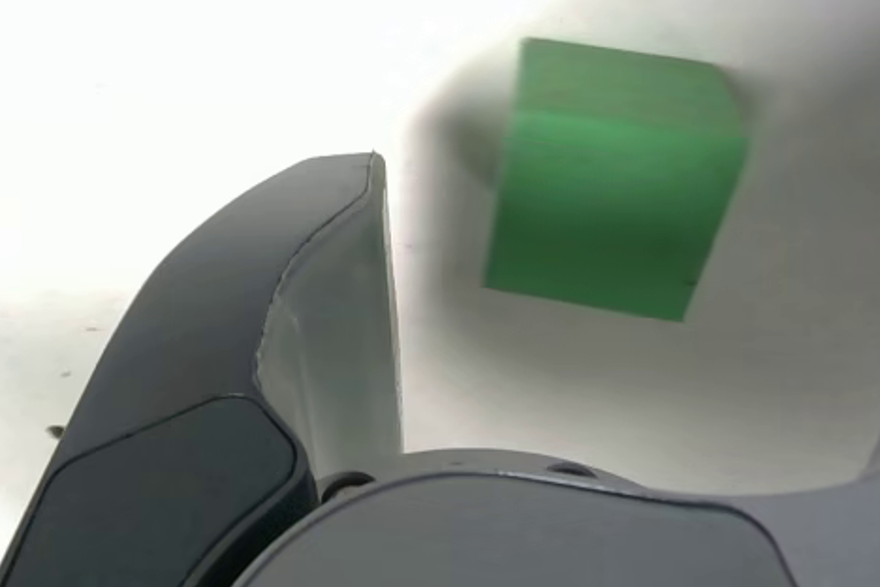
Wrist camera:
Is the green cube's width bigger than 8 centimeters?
nope

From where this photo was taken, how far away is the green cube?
It's about 12.8 centimeters away.

